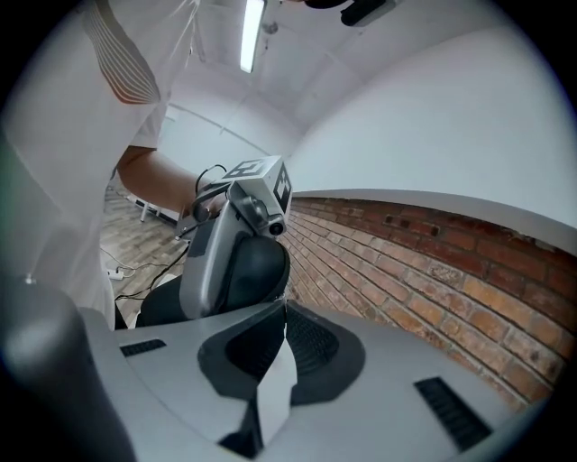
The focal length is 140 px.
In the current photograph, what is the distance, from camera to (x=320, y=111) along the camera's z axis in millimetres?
1930

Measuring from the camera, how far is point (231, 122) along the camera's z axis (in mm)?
2146

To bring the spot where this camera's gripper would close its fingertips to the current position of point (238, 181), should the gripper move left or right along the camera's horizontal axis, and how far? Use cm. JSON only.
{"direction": "left", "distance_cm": 4.1}

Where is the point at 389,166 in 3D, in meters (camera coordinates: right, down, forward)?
(0.398, -0.258, 0.423)

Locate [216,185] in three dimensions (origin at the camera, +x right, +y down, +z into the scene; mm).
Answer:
(-75, -51, 132)

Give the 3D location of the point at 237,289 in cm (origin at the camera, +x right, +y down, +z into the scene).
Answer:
(-3.5, 3.9, 8.9)

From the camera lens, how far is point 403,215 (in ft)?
1.451

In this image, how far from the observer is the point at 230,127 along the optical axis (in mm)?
2173

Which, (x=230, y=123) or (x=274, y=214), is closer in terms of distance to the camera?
(x=274, y=214)

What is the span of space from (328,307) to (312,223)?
62.7cm

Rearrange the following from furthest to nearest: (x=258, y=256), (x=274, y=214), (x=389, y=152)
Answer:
(x=389, y=152), (x=274, y=214), (x=258, y=256)

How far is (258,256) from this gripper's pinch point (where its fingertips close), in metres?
0.038

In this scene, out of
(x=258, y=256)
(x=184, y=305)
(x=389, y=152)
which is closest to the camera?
(x=184, y=305)

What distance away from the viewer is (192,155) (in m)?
2.112

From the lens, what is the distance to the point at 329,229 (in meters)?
0.821

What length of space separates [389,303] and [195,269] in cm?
53.0

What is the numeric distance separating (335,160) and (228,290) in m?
1.001

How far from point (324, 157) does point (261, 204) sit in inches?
44.89

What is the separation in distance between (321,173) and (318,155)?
0.391 metres

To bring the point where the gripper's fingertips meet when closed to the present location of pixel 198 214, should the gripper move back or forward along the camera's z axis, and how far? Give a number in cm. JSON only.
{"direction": "forward", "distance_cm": 2.5}

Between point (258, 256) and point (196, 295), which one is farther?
point (258, 256)

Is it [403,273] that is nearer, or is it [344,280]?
[403,273]

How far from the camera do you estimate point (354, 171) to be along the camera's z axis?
1.990 feet

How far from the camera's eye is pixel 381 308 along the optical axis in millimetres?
372

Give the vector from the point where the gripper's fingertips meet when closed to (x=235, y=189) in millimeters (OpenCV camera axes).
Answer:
(-42, -94, 15)

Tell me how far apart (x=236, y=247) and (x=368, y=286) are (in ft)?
1.737

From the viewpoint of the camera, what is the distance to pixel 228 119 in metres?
2.115
